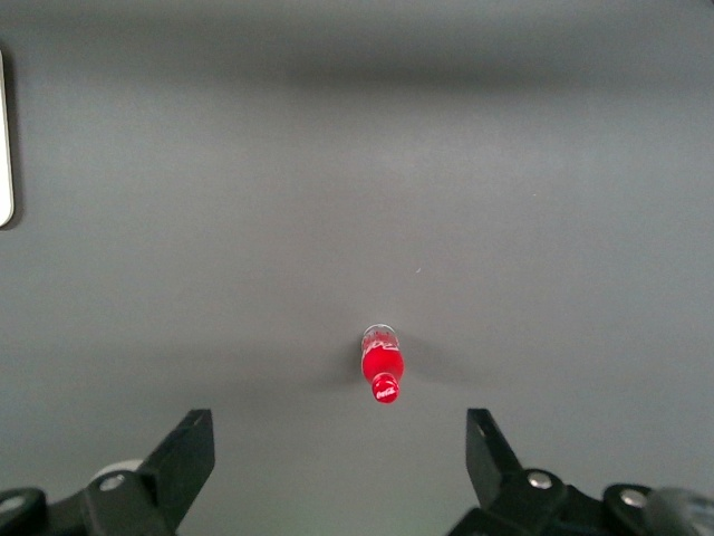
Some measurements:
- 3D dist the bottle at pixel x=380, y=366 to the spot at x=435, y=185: 256 millimetres.
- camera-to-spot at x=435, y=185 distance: 612 millimetres.
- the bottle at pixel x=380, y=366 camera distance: 550 millimetres.
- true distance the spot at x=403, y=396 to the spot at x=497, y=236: 275 millimetres.
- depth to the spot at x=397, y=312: 637 millimetres.
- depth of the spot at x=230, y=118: 596 millimetres.
